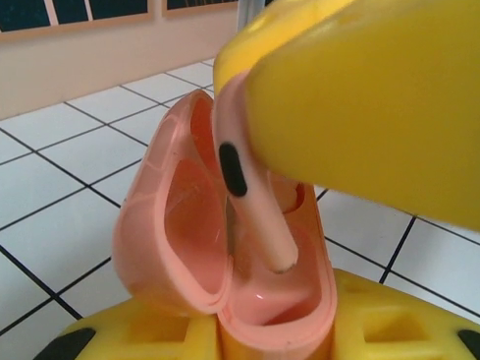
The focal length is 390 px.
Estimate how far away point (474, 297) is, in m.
0.342
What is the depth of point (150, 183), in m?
0.064
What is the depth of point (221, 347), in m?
0.065
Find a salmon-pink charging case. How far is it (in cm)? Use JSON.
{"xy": [176, 262], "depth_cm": 5.6}
